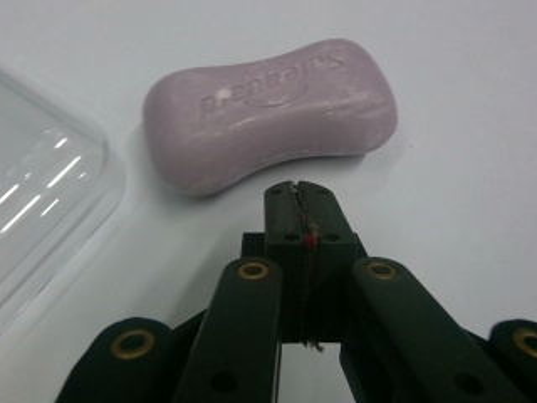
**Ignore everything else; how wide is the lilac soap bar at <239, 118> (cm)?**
3.6 cm

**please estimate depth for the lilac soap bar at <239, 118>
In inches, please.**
4.7 in

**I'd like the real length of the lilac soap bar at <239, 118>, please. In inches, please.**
3.4 in

